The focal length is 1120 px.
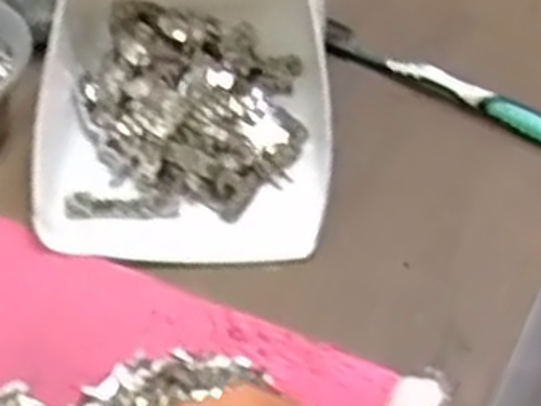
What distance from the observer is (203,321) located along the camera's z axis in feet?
1.746

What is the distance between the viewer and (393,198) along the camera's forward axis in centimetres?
60.1

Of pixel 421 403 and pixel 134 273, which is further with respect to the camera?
pixel 134 273

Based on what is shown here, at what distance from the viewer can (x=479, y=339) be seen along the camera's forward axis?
1.743ft

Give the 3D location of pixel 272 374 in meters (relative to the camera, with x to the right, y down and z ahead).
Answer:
(0.001, 0.077, 0.508)

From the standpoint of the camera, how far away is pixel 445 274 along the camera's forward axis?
22.16 inches

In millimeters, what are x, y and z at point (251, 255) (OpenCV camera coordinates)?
(-9, 26, 570)

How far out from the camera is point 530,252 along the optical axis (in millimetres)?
567

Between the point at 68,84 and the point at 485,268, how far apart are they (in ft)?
0.805

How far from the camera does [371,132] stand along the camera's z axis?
24.90 inches

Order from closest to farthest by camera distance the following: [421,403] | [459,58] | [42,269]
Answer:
[421,403] < [42,269] < [459,58]

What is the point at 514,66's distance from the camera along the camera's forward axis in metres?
0.677

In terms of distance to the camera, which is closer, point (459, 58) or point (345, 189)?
point (345, 189)

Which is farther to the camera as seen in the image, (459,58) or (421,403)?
(459,58)

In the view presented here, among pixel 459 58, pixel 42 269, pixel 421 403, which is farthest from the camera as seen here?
pixel 459 58

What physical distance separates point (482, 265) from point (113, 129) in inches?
8.22

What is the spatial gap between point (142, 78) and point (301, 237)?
0.125 m

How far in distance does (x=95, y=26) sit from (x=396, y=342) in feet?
0.888

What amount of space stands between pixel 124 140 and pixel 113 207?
1.55 inches

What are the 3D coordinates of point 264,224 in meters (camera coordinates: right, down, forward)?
(-0.003, 0.011, 0.578)

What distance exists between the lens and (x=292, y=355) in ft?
1.697

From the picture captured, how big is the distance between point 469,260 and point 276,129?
125 mm

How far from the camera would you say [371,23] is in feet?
2.255
